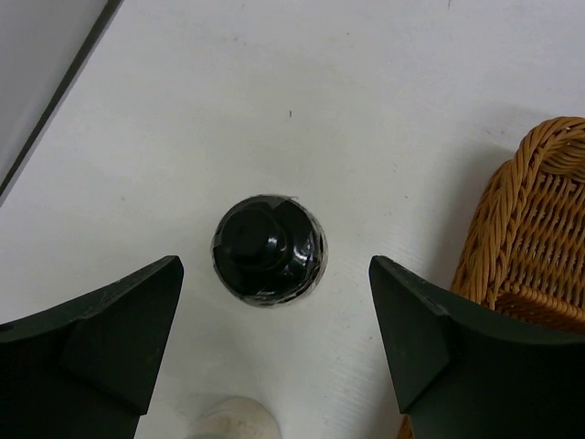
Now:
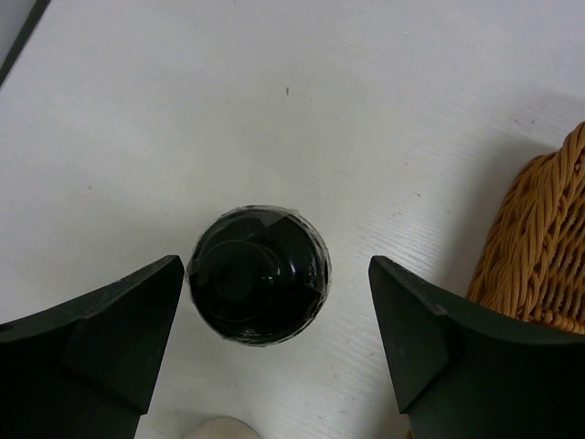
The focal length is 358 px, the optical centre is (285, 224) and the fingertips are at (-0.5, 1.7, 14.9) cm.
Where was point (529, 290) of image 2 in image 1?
[498, 267]
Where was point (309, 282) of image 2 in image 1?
[308, 251]
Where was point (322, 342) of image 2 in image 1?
[325, 328]
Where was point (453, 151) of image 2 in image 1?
[435, 159]
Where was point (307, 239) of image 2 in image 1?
[306, 218]
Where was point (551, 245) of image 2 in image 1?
[514, 228]
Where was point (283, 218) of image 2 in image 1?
[286, 201]
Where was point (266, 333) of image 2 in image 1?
[274, 291]
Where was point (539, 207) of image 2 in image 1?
[503, 197]
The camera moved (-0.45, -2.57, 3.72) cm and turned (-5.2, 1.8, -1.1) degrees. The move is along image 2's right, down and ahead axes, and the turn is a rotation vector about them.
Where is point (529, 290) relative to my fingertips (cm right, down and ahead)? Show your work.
Same point in image 1: (498, 267)
Lens distortion: small
Corrected for the turn = (498, 267) rotated by (5.2, -1.8, 1.1) degrees = (481, 238)
Disparity in y = 238 - 290 = -52 px
Pixels from centre = 238 - 224 = 14 px
Depth = (focal length × move down - pixels from centre × move ahead) / disparity = (358 × (-2.57) - 14 × 3.72) / (-52) = (-920.06 - 52.08) / (-52) = -972.14 / (-52) = 18.7 cm
Right of the camera ≈ 12.9 cm
Down from the camera ≈ 3.5 cm
Offset = (right, down, depth) - fingertips = (12.9, 3.5, 18.7) - (-0.5, 1.7, 14.9) = (13.4, 1.8, 3.8) cm
Between the fingers? no
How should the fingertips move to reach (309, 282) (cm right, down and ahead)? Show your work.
Same point in image 1: (308, 251)
Lens distortion: small
Corrected for the turn = (308, 251) rotated by (5.2, -1.8, 1.1) degrees = (296, 219)
Disparity in y = 219 - 282 = -63 px
Pixels from centre = 219 - 224 = -5 px
Depth = (focal length × move down - pixels from centre × move ahead) / disparity = (358 × (-2.57) - (-5) × 3.72) / (-63) = (-920.06 - (-18.6)) / (-63) = -901.46 / (-63) = 14.3 cm
Right of the camera = (x - centre x) × depth / focal length = (309 - 285) × 14.3 / 358 = 1.0 cm
Down from the camera = (y - centre y) × depth / focal length = (282 - 224) × 14.3 / 358 = 2.3 cm
Offset = (right, down, depth) - fingertips = (1.0, 2.3, 14.3) - (-0.5, 1.7, 14.9) = (1.5, 0.6, -0.6) cm
Between the fingers? yes
